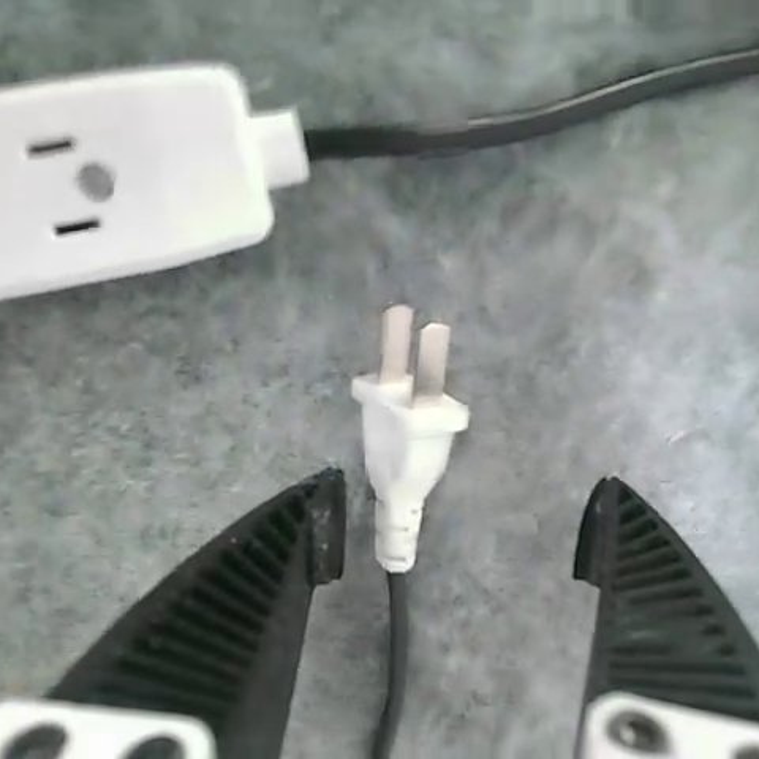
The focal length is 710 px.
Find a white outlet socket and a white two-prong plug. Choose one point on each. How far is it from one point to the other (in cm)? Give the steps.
White outlet socket: at (92, 154), depth ≈ 10.7 cm
White two-prong plug: at (405, 427), depth ≈ 13.2 cm
Offset in the image plane ≈ 6.3 cm
Depth offset = 13.2 − 10.7 = 2.5 cm
Distance = √(offset in the image plane² + depth offset²) = √(6.3² + 2.5²) = 6.8 cm
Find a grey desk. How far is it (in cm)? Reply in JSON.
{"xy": [707, 317], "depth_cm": 15.5}
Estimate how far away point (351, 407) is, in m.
0.144
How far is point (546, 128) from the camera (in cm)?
13.8
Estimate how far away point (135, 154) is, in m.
0.108
